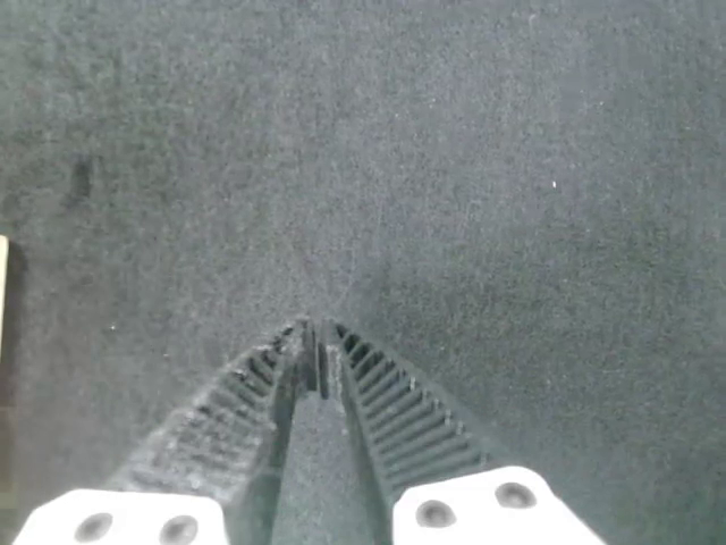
farther of the point at (45,53) and the point at (58,526)	The point at (45,53).
range to the point at (148,277)	148mm.
depth at the point at (193,48)	151mm.
